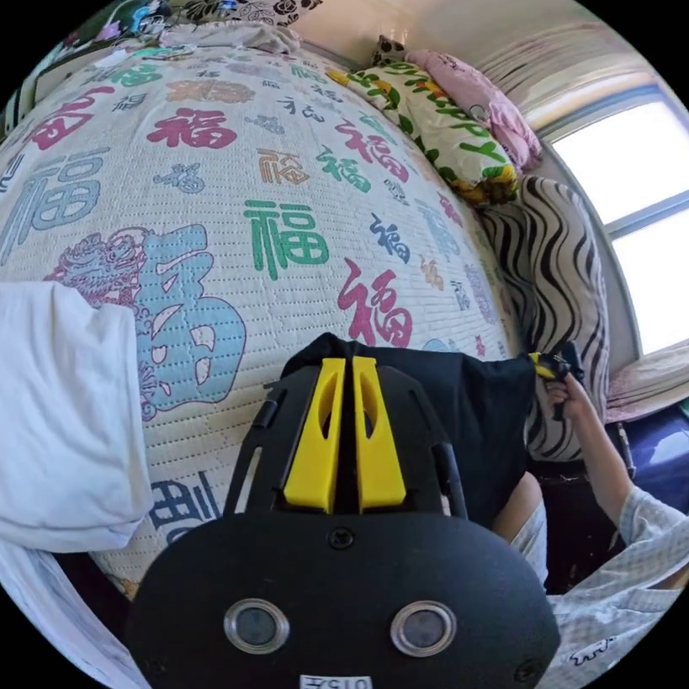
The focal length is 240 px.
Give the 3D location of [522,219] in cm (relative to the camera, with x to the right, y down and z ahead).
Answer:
(79.4, -57.0, 78.5)

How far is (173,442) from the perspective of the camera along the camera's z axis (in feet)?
0.469

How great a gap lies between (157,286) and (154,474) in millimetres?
154

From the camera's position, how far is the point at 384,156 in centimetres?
48.4

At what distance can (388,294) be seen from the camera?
322 mm

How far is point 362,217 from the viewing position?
0.340 meters

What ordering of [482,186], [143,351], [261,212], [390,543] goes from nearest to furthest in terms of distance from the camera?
1. [390,543]
2. [143,351]
3. [261,212]
4. [482,186]

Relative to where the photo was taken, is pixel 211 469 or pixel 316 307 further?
pixel 316 307

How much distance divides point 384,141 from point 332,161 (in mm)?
349

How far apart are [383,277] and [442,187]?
0.709m

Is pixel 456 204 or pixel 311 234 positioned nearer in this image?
pixel 311 234

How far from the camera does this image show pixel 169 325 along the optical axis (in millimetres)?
163

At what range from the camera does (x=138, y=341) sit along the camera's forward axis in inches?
5.70

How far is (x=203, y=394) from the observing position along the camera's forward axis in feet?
0.545

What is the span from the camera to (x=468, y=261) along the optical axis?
0.587m

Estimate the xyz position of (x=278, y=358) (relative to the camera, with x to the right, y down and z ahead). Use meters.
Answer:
(-0.061, 0.013, 0.214)

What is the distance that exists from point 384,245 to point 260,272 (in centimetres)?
21.2

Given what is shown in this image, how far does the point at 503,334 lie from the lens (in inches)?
24.66

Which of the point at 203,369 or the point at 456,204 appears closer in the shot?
the point at 203,369

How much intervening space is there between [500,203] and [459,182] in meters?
0.326

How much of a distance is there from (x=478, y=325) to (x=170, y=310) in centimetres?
56.3

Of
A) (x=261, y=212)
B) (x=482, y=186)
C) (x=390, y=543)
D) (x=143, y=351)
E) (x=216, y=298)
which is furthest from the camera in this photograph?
(x=482, y=186)

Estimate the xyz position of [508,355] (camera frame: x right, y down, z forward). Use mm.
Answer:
(497, 30, 610)
